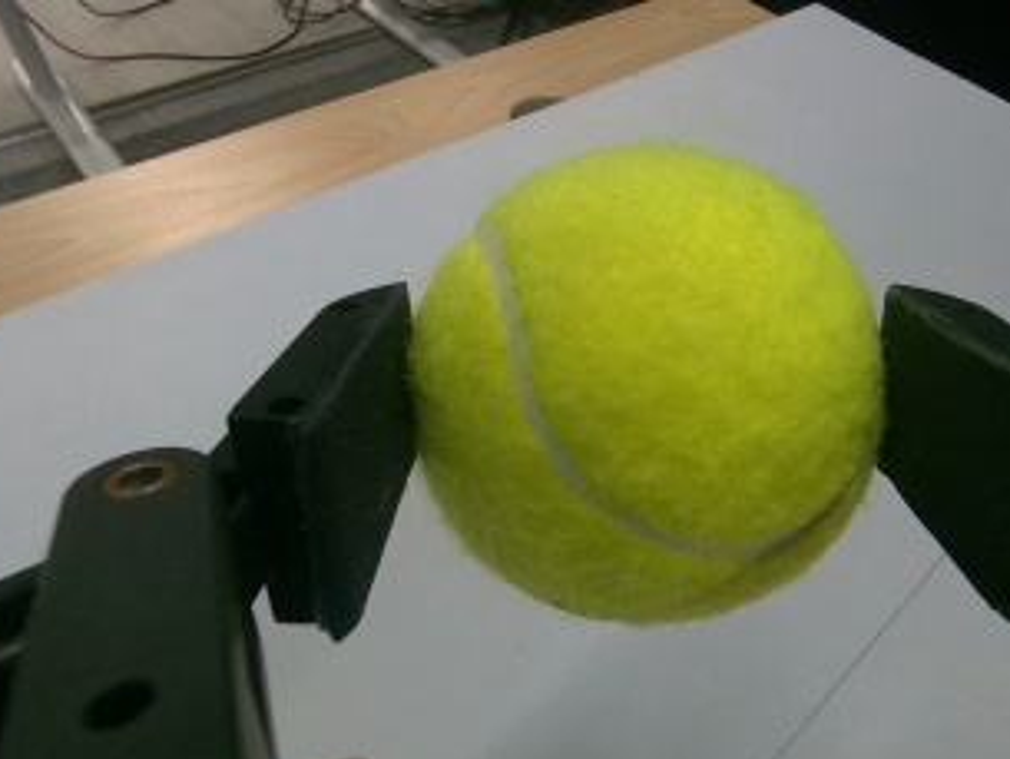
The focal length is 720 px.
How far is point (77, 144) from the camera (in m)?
1.309
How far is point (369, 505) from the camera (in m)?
0.090
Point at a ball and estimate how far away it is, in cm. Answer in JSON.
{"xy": [650, 382], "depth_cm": 8.8}
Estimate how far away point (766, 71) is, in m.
0.461
